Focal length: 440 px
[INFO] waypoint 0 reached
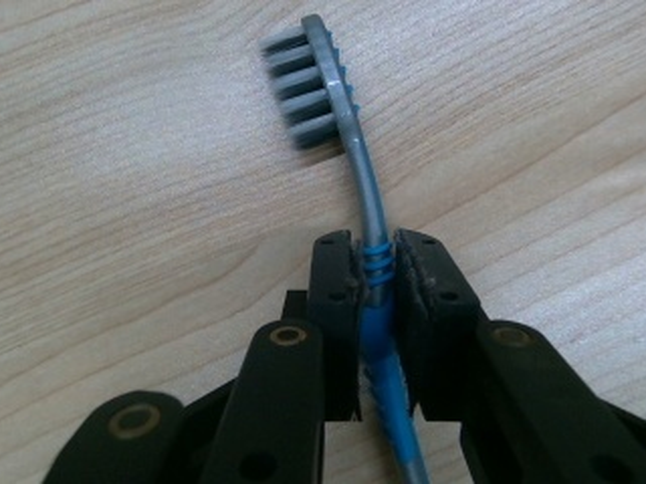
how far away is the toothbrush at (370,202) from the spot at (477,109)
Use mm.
44 mm
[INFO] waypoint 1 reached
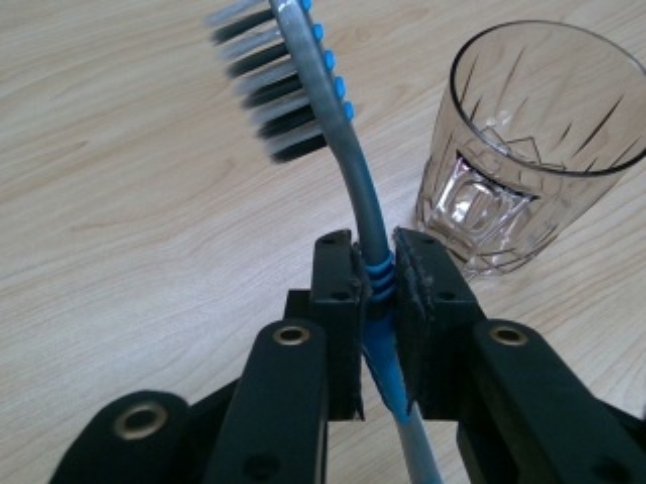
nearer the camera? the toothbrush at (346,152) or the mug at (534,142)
The toothbrush
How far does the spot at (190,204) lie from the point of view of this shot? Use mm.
255 mm
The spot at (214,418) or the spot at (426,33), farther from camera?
The spot at (426,33)
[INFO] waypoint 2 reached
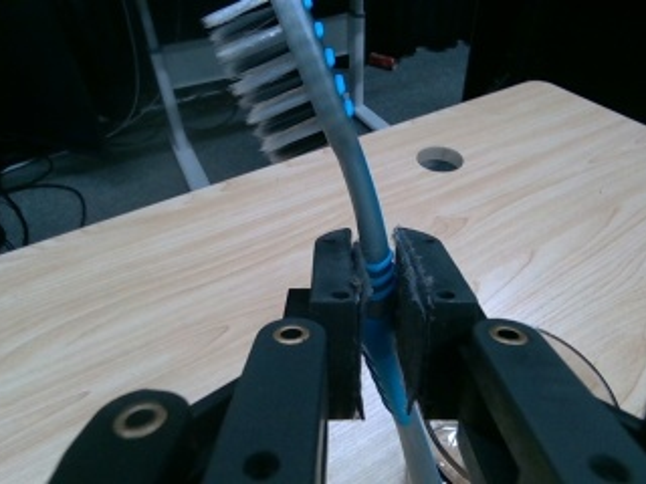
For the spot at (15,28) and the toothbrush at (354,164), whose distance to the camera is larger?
The spot at (15,28)
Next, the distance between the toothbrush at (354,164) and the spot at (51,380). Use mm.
300 mm
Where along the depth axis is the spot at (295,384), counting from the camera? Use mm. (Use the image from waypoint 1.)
61 mm
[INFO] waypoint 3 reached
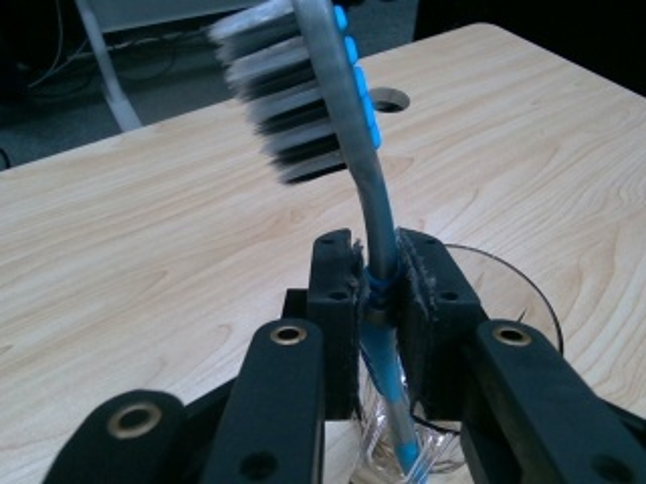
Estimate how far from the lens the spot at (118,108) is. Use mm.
1452 mm
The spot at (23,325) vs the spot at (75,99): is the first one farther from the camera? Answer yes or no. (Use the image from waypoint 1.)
No
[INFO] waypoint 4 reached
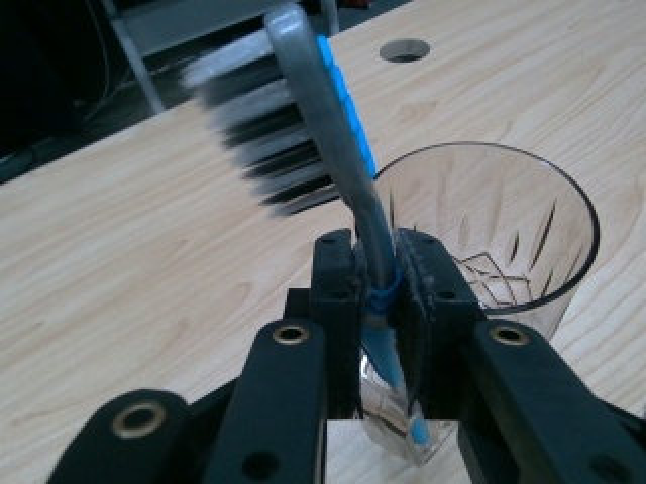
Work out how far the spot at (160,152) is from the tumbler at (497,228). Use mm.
290 mm
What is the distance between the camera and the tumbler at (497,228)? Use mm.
196 mm
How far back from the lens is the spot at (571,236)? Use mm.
151 mm
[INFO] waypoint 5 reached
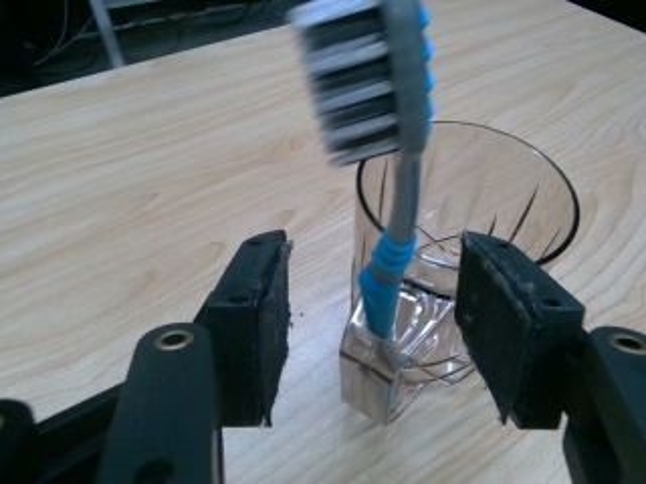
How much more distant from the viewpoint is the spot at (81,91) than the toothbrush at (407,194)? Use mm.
278 mm
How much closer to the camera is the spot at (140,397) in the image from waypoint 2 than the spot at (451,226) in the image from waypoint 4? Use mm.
146 mm
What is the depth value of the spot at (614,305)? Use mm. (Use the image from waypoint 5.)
241 mm
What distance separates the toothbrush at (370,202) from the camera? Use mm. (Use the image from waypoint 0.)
88 mm
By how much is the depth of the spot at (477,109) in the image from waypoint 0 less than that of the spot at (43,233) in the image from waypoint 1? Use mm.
139 mm
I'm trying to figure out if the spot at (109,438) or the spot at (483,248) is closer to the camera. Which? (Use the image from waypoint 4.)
The spot at (109,438)
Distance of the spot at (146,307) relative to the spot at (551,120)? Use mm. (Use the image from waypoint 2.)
493 mm
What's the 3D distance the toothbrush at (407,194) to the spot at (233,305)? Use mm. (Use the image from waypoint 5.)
40 mm
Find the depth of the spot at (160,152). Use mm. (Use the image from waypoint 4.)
375 mm
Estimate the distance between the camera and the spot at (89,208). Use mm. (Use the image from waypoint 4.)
339 mm
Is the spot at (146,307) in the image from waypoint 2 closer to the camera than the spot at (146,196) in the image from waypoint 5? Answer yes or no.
No
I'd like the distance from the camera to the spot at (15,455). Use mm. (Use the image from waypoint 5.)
52 mm
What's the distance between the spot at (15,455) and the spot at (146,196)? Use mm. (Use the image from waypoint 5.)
256 mm
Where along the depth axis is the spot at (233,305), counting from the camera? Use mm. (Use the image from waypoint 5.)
75 mm
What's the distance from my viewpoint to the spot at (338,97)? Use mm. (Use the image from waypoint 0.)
100 mm
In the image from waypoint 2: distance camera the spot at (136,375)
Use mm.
296 mm
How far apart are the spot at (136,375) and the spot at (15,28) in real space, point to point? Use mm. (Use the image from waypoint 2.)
1390 mm
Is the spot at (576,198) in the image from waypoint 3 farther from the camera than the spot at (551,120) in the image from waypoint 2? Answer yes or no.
No
